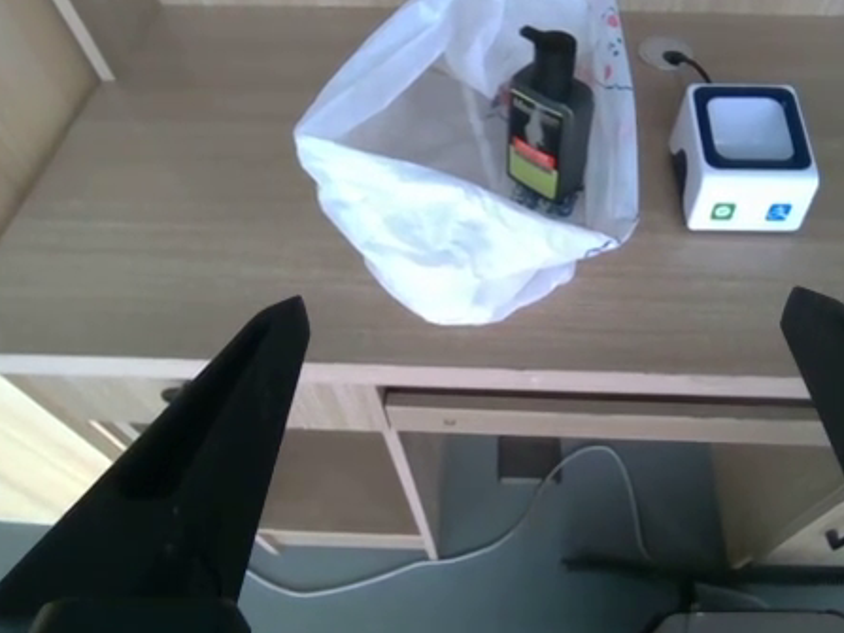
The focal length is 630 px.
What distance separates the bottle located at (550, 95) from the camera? 45.2 cm.
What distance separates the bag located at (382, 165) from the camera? 36.3 cm.
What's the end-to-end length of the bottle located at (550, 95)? 12.6 cm.
